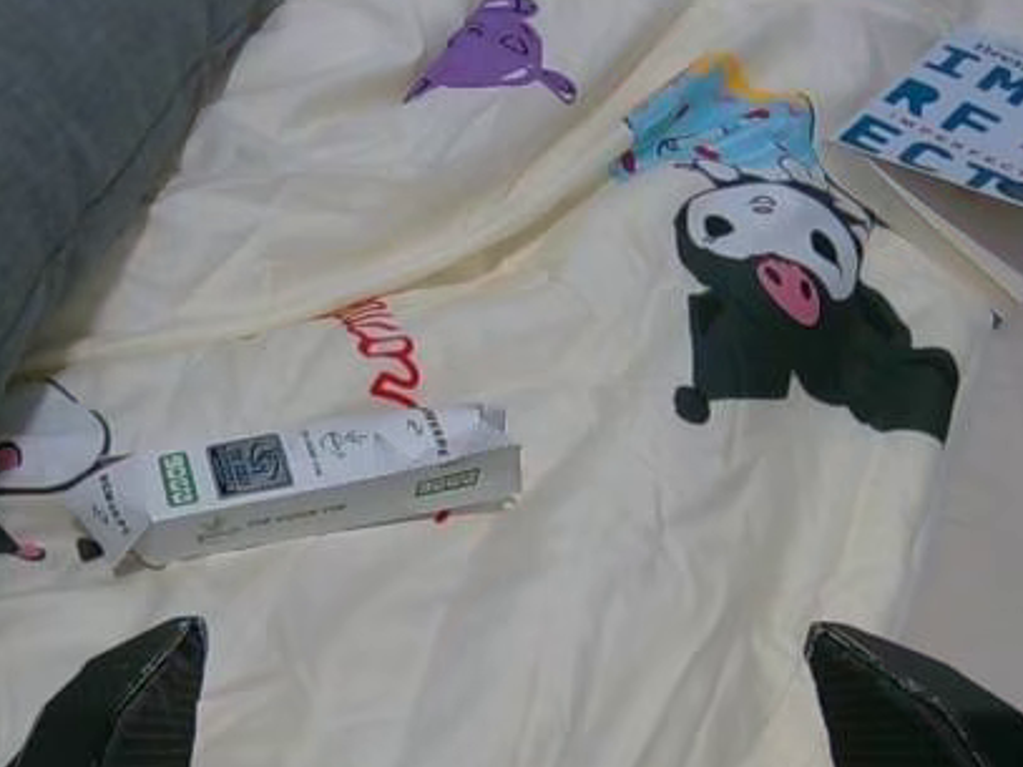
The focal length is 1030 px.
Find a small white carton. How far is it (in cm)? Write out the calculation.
Position in the image: (363, 469)
Edge pixels: (80, 520), (513, 442)
Span in pixels = sqrt((513 - 80)^2 + (520 - 442)^2) = 440 px
Actual span: about 14.6 cm
Depth = focal length * actual span / span in pixels = 1030 * 14.6 / 440 = 34.2 cm
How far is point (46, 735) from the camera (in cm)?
8.4
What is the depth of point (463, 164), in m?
0.483
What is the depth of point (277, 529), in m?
0.342
